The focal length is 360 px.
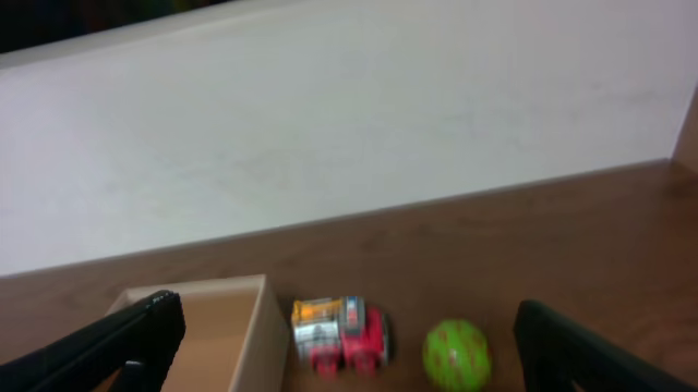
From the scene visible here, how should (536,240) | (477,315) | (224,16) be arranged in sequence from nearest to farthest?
(477,315)
(224,16)
(536,240)

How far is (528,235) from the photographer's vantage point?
1.713 ft

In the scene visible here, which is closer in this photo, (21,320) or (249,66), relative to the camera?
(249,66)

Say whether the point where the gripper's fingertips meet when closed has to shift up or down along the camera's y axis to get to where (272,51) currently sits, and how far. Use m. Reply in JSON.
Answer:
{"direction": "up", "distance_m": 0.235}

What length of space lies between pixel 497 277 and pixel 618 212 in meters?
0.231

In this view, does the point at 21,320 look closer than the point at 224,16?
No

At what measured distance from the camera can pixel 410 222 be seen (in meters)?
0.598

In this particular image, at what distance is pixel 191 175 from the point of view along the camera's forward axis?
0.598 meters

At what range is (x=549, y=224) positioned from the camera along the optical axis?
532 mm

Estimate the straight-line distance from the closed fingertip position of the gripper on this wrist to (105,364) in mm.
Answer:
54

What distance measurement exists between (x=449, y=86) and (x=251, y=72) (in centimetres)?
29.4

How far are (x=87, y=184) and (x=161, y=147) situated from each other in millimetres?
161

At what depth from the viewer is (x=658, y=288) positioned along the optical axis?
411 mm

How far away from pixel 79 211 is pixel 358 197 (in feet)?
1.647

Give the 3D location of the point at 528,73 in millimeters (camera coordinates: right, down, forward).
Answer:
(273, -181, 525)

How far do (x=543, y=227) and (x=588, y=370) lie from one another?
529 millimetres

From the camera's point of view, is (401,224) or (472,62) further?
(401,224)

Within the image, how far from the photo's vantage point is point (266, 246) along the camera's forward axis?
0.616 meters

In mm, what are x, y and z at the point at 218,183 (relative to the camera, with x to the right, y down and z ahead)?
(-218, -19, 607)

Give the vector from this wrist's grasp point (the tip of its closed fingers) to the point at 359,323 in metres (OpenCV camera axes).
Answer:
(0.015, 0.100, 0.273)

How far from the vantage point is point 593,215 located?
532 mm

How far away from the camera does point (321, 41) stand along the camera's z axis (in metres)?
0.491

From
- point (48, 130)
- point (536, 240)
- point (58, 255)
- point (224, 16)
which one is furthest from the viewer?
point (58, 255)

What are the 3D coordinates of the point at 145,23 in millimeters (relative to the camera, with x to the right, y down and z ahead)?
(-283, -243, 496)

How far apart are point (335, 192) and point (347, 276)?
0.533ft

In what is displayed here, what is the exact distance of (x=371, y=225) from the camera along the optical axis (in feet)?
2.010

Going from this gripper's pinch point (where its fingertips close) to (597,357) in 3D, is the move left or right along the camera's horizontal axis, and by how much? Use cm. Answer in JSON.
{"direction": "right", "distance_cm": 4.7}
